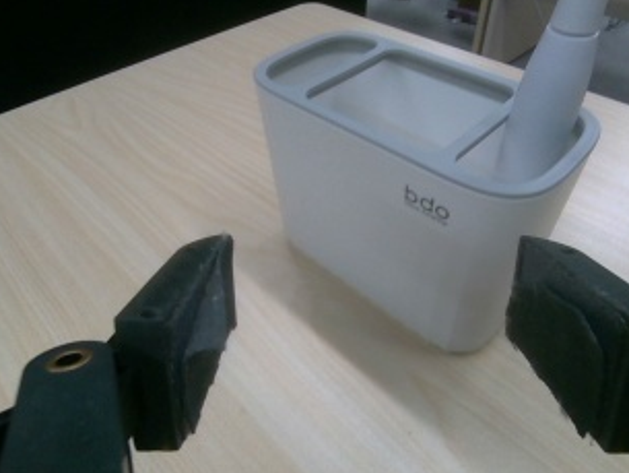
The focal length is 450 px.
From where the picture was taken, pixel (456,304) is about 7.8 inches away.
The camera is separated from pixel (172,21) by 33.6 inches.
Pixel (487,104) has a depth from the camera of 8.3 inches.
